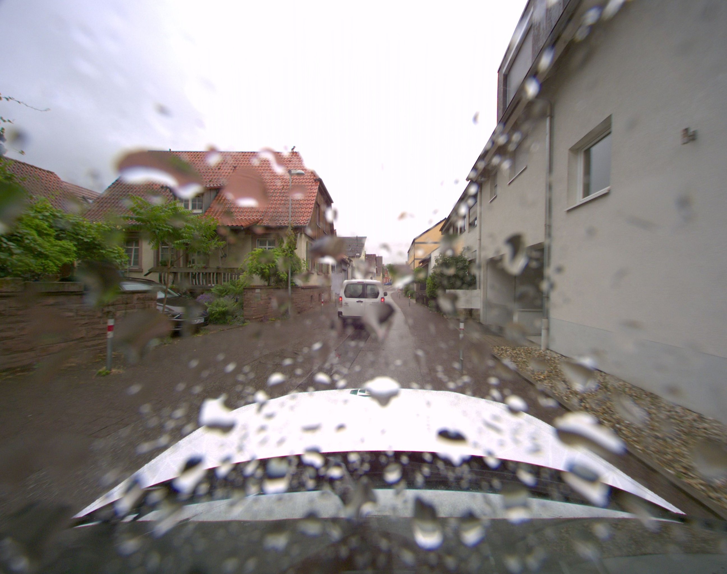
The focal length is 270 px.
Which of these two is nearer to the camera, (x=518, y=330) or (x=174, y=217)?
(x=174, y=217)

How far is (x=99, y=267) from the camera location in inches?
457

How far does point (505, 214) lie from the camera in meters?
9.41

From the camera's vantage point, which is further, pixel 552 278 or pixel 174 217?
pixel 174 217

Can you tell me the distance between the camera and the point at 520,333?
820cm

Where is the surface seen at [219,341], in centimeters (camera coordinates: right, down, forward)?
(-388, 144, 707)

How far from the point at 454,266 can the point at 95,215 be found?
18.2 metres

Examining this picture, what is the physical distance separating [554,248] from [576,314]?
64.4 inches

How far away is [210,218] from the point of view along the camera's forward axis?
6195 millimetres

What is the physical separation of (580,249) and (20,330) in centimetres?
988

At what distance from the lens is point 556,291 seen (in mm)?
6150

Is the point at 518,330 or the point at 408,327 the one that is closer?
the point at 518,330

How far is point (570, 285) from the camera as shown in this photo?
5615 mm

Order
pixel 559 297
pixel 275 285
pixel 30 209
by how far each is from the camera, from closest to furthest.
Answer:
pixel 559 297 → pixel 30 209 → pixel 275 285

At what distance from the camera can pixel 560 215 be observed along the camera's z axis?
603 centimetres

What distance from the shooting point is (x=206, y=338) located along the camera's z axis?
741cm

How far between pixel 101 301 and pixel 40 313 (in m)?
0.88

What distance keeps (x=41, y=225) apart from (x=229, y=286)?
214 inches

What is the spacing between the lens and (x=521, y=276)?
11.9 meters

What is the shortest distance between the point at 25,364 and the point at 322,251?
14.7 meters

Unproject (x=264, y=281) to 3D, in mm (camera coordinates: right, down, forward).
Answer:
(-4172, -153, 10862)

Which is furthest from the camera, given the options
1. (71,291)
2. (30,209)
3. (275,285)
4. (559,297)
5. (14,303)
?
(275,285)

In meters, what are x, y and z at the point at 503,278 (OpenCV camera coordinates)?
(5.95, -0.31, 11.98)
